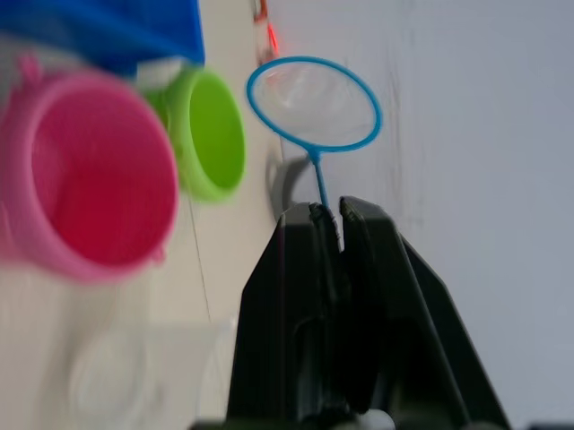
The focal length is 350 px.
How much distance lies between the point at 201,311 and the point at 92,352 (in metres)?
0.139

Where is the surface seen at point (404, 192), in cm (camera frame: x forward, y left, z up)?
(67.0, -22.3, 3.8)

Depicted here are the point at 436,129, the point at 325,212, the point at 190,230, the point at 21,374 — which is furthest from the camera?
the point at 436,129

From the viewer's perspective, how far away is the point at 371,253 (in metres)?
0.065

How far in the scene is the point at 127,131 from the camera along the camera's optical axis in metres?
0.210

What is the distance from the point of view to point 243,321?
0.062 m

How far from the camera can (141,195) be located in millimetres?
225

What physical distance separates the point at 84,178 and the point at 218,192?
0.100m

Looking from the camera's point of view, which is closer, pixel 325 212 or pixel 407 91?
pixel 325 212

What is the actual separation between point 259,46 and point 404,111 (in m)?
0.295

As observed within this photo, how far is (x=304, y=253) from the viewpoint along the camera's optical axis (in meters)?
0.068

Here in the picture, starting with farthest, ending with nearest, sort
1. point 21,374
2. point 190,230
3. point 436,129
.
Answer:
point 436,129, point 190,230, point 21,374

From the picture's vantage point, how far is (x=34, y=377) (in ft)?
0.725

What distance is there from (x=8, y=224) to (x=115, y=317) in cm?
15.2

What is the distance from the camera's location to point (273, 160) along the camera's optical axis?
24.39 inches

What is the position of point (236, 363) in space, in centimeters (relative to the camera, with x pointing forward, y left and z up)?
(6.1, 0.9, -2.7)

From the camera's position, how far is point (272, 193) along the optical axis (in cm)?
59.4

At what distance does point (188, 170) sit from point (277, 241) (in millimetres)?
204

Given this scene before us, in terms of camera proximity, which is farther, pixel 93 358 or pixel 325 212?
pixel 93 358

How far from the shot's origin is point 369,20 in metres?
0.645

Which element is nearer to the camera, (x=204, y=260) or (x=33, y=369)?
(x=33, y=369)

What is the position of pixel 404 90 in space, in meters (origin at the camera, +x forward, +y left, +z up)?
(0.644, -0.217, 0.225)

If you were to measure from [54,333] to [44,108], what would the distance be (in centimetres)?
15.8
